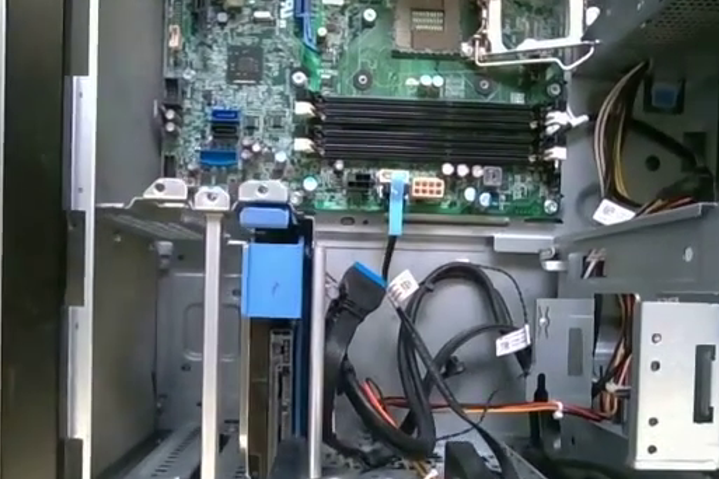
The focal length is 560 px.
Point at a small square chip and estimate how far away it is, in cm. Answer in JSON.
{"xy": [244, 58], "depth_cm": 33.4}
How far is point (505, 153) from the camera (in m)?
0.34
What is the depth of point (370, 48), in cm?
33.8
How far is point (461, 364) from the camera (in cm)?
34.6
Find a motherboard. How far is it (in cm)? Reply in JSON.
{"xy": [325, 79], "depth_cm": 33.7}
